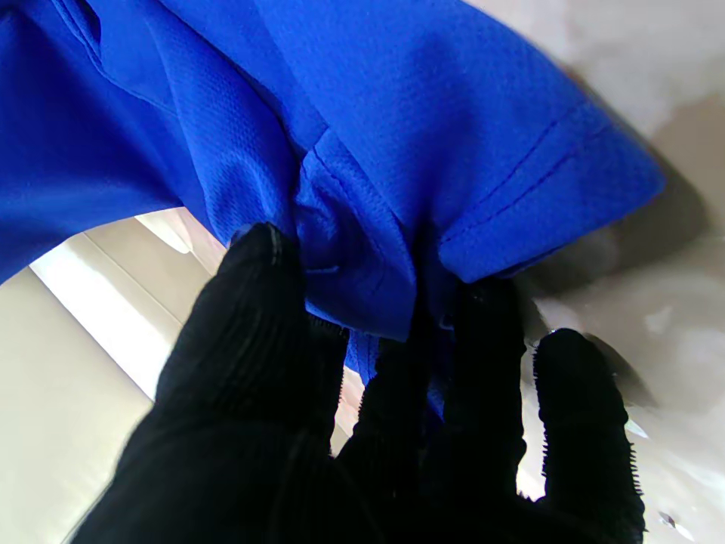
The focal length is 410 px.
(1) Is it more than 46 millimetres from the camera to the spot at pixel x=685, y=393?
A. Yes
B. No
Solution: A. Yes
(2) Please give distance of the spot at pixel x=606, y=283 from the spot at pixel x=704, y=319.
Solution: 19 millimetres
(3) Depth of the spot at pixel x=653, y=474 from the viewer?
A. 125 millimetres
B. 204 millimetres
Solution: A. 125 millimetres
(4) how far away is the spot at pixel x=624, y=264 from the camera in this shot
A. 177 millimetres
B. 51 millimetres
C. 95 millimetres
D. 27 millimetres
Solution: C. 95 millimetres
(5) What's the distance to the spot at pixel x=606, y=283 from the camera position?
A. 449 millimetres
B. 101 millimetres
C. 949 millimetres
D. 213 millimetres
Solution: B. 101 millimetres
